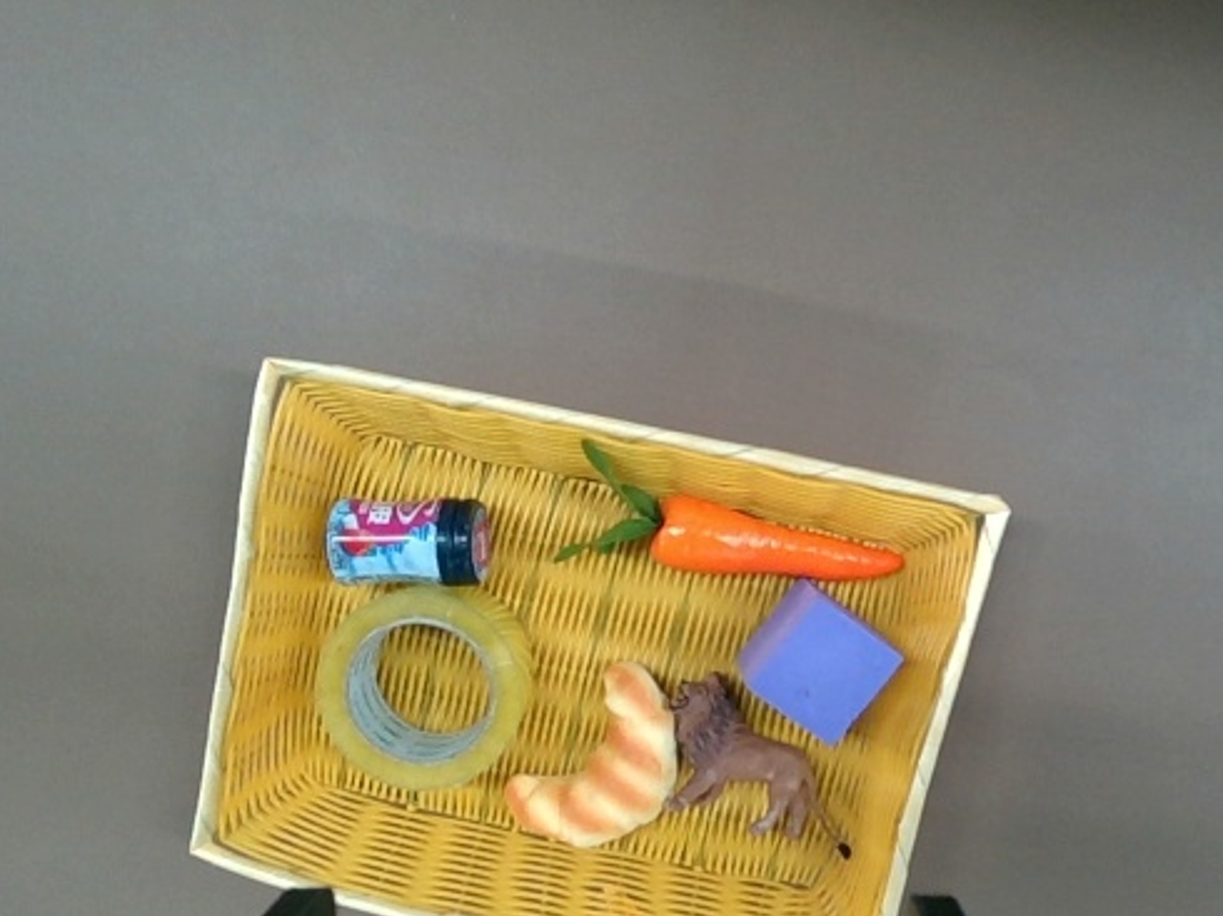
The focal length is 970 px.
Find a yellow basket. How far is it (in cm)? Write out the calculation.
Pixel: (702, 899)
Endpoints: (227, 617), (934, 758)
Apparent size = √((934 - 227)² + (758 - 617)²) = 721 px
Real size ≈ 38.3 cm
Depth = focal length × real size / apparent size = 970 × 38.3 / 721 = 51.5 cm
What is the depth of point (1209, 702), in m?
0.57
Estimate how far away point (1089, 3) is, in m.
0.53
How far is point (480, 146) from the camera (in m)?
0.54
